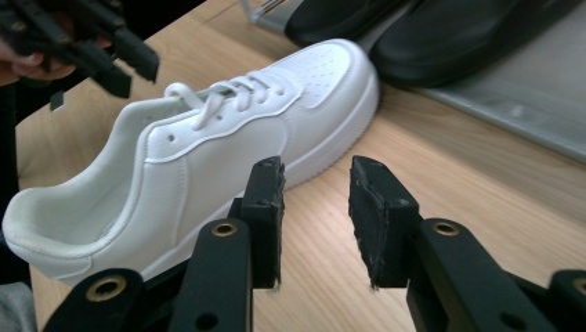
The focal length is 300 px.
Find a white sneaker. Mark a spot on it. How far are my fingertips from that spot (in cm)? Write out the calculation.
Where the fingertips would meet: pixel (316, 183), depth ≈ 11.2 cm
White sneaker: pixel (120, 217), depth ≈ 16.8 cm
Forward = object depth − fingertip depth = 16.8 − 11.2 = 5.6 cm
Right of the fingertips ≈ -10.5 cm
Down from the fingertips ≈ 2.3 cm
Straight-line distance = √(forward² + right² + down²) = √(5.6² + (-10.5)² + 2.3²) = 12.1 cm
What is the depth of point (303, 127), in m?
0.210
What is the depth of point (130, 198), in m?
0.167
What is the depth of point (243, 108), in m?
0.190
